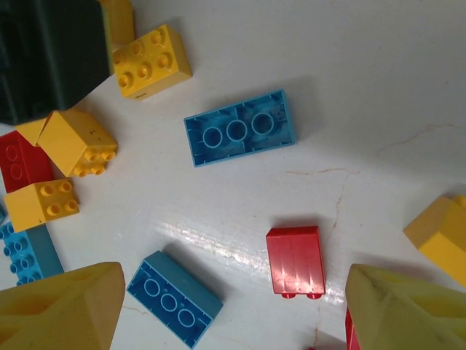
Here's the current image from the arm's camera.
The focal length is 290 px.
Operator: If a vertical line through the gripper splits the frame and I delete the piece lacking the blue lego at (175, 297), is it the right or left piece that gets deleted?
1) left
2) right
Robot: 2) right
Operator: Which way, left or right in the image, would the red lego at (294, 262) be shoved if the blue lego at (175, 297) were pushed straight into it?
1) left
2) right
Robot: 2) right
